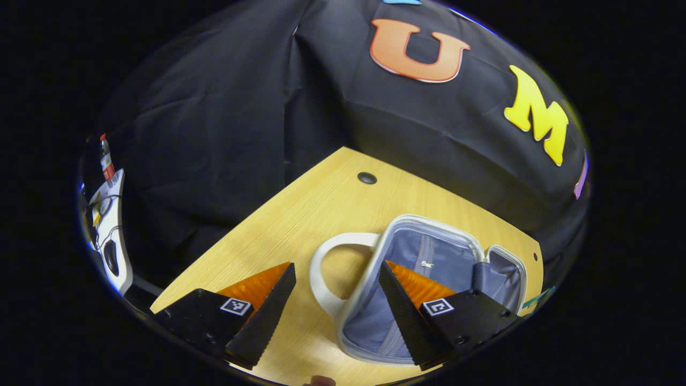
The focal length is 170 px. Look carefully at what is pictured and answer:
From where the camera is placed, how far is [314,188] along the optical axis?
13.49 inches

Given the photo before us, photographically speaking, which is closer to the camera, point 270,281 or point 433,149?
point 270,281

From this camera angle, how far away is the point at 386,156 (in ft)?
1.665

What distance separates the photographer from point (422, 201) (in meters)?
0.394

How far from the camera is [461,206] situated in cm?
42.1

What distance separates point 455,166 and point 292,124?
21.28 inches

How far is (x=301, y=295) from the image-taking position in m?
0.173

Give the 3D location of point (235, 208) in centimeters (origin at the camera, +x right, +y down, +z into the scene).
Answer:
(-40.9, 5.8, 55.5)

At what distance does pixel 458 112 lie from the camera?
32.3 cm

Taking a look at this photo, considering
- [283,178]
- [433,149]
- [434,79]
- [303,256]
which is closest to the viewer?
[303,256]

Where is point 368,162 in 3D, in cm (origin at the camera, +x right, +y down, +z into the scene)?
(7.8, -10.9, 49.3)

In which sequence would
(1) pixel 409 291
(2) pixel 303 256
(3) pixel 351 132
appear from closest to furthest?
(1) pixel 409 291, (2) pixel 303 256, (3) pixel 351 132

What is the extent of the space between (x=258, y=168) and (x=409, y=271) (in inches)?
22.26

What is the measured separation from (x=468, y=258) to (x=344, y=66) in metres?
0.601

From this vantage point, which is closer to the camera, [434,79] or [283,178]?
[434,79]

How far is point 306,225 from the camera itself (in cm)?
26.4

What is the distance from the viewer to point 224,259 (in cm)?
17.9

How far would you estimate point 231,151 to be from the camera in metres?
0.430

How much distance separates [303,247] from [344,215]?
0.335ft

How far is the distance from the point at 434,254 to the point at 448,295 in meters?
0.165

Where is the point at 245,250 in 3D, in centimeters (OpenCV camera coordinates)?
(-13.7, 8.9, 20.1)

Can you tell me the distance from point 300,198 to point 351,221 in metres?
0.106

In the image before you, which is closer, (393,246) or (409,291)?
(409,291)
